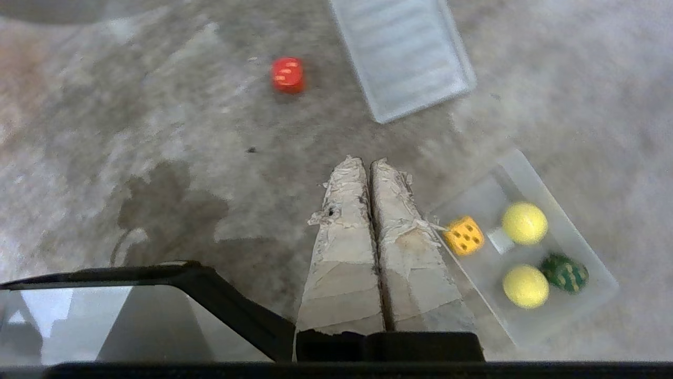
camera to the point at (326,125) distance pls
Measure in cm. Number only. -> 60.5
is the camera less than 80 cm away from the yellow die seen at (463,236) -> yep
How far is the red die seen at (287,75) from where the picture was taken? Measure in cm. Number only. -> 55.5
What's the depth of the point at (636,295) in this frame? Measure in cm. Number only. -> 57.0
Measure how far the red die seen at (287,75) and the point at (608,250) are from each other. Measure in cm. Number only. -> 62.2
